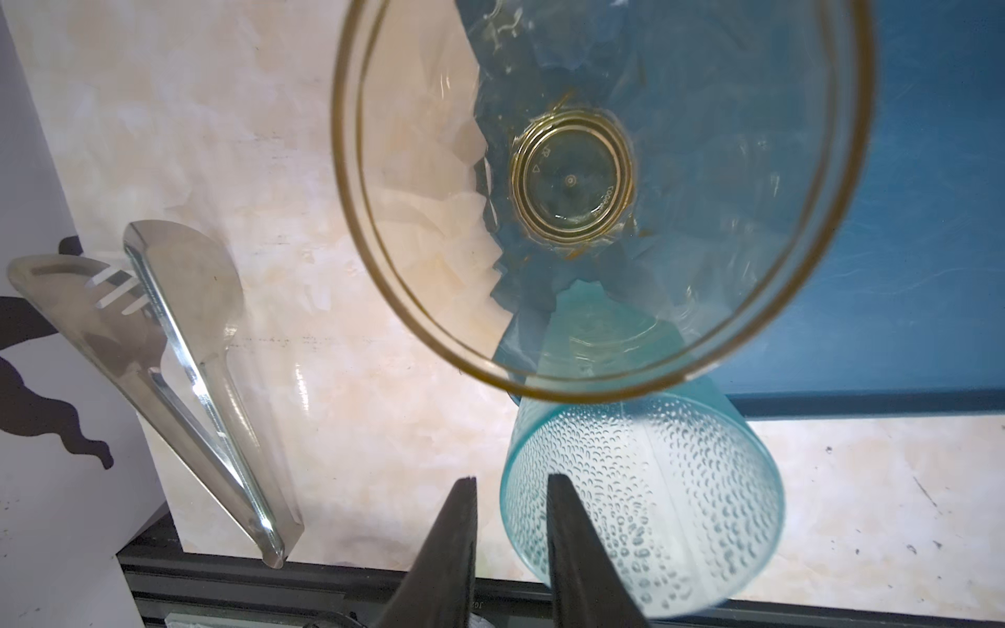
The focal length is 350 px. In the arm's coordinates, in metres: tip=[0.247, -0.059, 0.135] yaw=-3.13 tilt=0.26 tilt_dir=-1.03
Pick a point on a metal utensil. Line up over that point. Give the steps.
Metal utensil: at (186, 271)
Spot straight below the gripper: (512, 458)
Offset right in the picture ≈ -0.194 m
Offset up in the picture ≈ 0.038 m
Picture right, in the arm's axes = (cos(yaw), sin(yaw)) = (cos(-3.13), sin(-3.13)) = (-1.000, -0.012)
Picture up, in the arm's axes = (-sin(yaw), cos(yaw)) = (0.012, -1.000)
Move = offset right × picture right + offset up × picture up = -0.194 × (-1.000, -0.012) + 0.038 × (0.012, -1.000) = (0.194, -0.036) m
New position = tip + move = (0.247, -0.059) + (0.194, -0.036) = (0.441, -0.095) m
Length of the move = √(0.194² + (-0.036)²) = 0.197 m
Lined up to begin with (within 0.02 m)? 0.197 ≥ 0.02, so no
